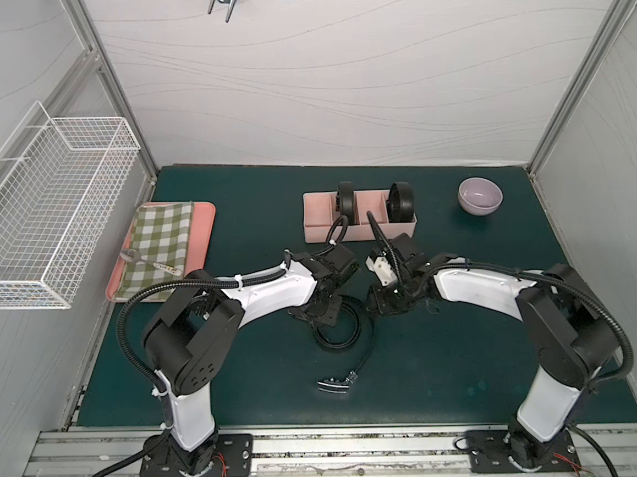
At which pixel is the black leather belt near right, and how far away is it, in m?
(344, 202), 0.985 m
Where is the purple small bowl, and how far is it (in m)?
(477, 196), 1.138 m
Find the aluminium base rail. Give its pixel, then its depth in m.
(73, 455), 0.761 m
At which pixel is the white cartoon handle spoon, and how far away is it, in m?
(130, 255), 1.001 m
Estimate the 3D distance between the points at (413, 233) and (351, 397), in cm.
43.2
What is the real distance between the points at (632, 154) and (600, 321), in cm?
55.9
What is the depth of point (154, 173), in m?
1.242
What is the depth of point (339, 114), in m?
1.133
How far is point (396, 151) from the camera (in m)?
1.230
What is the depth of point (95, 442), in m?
0.776
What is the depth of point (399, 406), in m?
0.813
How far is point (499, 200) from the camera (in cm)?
108.8
